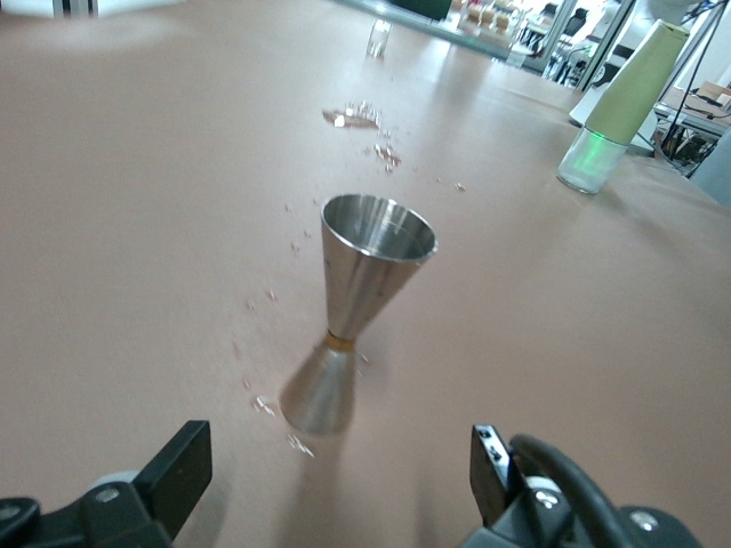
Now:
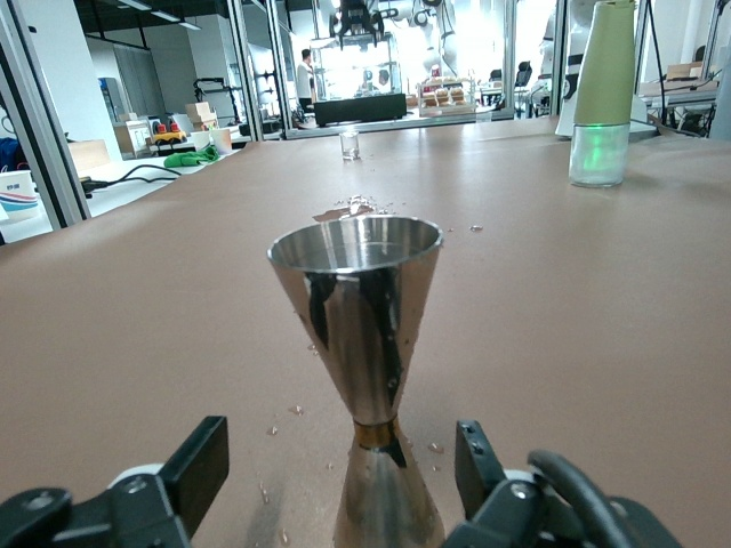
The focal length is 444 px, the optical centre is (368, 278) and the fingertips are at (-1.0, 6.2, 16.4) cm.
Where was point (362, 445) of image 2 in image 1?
[327, 347]
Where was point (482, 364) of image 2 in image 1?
[419, 311]
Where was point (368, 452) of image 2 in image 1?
[329, 353]
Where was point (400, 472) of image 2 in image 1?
[345, 373]
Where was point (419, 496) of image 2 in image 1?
[348, 389]
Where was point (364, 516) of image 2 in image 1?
[309, 389]
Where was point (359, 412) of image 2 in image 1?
[334, 327]
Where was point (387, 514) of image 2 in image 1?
[326, 394]
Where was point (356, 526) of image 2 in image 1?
[301, 394]
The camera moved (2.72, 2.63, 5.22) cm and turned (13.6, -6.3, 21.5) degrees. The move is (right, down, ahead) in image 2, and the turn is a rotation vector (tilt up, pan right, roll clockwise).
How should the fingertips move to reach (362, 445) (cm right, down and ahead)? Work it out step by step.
Same point in image 1: (327, 347)
Lens distortion: small
Without the rotation = (327, 347) rotated by (-13.6, 6.3, -21.5) degrees = (425, 461)
Parallax in x = 425 - 362 = 63 px
Pixels from centre = 425 - 368 = 57 px
Depth = (focal length · move right - pixels from centre · move ahead) / parallax = (444 · 2.72 - 57 · 5.22) / 63 = (1207.68 - 297.54) / 63 = 910.14 / 63 = 14.4 cm
Right of the camera = (x - centre x) · depth / focal length = (362 - 368) · 14.4 / 444 = -0.2 cm
Down from the camera = (y - centre y) · depth / focal length = (445 - 278) · 14.4 / 444 = 5.4 cm
Offset = (right, down, depth) - fingertips = (-0.2, 5.4, 14.4) - (-1.0, 6.2, 16.4) = (0.8, -0.8, -2.0) cm
Is that point where the fingertips would close? yes
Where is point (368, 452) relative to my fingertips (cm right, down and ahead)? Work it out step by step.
Same point in image 1: (329, 353)
Lens distortion: small
Without the rotation = (329, 353) rotated by (-13.6, 6.3, -21.5) degrees = (429, 466)
Parallax in x = 429 - 368 = 61 px
Pixels from centre = 429 - 368 = 61 px
Depth = (focal length · move right - pixels from centre · move ahead) / parallax = (444 · 2.72 - 61 · 5.22) / 61 = (1207.68 - 318.42) / 61 = 889.26 / 61 = 14.6 cm
Right of the camera = (x - centre x) · depth / focal length = (368 - 368) · 14.6 / 444 = 0.0 cm
Down from the camera = (y - centre y) · depth / focal length = (452 - 278) · 14.6 / 444 = 5.7 cm
Offset = (right, down, depth) - fingertips = (0.0, 5.7, 14.6) - (-1.0, 6.2, 16.4) = (1.0, -0.5, -1.8) cm
Is that point where the fingertips would close? yes
